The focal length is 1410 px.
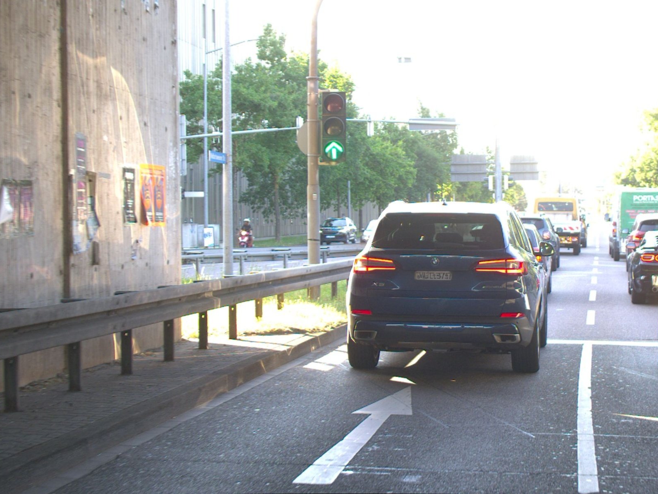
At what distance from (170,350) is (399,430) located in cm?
540

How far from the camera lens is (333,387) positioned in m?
13.3

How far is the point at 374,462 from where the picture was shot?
356 inches

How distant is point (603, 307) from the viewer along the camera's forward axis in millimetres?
25270

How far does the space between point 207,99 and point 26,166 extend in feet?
195

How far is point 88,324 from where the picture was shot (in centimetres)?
1065

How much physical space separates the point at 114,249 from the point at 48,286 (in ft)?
6.00

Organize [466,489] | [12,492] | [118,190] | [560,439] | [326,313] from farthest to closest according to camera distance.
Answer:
[326,313] → [118,190] → [560,439] → [466,489] → [12,492]

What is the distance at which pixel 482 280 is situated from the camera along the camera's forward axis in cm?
1336

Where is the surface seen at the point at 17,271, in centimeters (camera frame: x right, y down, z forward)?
(-251, 20, 1135)

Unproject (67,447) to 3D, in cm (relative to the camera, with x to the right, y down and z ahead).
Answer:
(-162, 123, 876)

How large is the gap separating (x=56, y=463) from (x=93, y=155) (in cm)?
533

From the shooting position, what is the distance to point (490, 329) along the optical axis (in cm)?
1333

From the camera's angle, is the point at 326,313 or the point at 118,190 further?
the point at 326,313

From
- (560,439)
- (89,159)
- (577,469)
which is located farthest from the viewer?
(89,159)

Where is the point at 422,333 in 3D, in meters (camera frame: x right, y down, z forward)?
(0.88, 0.82, 13.35)

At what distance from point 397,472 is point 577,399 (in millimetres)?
4073

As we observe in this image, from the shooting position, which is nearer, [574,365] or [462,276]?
[462,276]

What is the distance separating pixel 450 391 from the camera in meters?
12.9

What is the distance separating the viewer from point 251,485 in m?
8.32

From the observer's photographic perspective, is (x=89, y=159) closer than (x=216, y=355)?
Yes

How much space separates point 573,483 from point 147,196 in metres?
7.37

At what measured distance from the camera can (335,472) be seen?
874 cm
